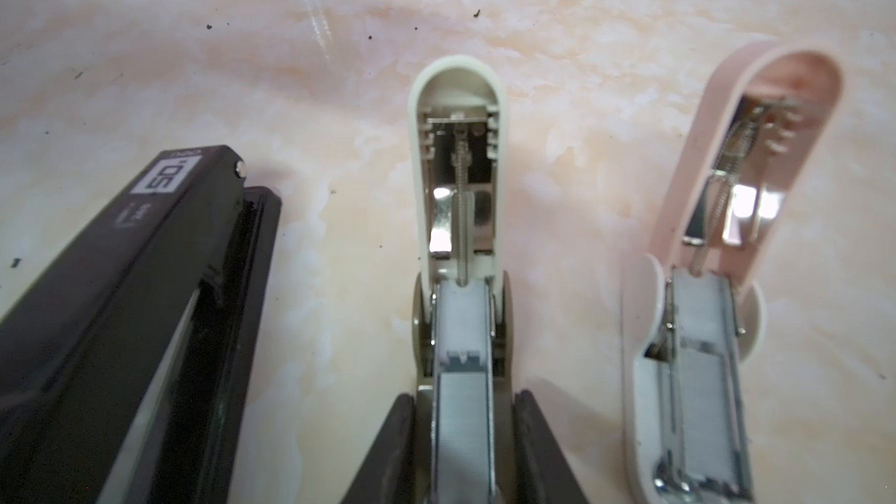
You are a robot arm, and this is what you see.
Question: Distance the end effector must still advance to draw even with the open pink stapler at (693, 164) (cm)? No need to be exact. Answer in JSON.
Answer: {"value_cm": 2}

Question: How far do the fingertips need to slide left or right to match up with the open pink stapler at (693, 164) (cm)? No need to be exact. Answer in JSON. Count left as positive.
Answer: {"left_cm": -6}

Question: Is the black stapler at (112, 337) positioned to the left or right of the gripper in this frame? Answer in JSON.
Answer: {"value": "left"}

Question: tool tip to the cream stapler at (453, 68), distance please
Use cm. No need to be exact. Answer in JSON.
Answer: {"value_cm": 8}

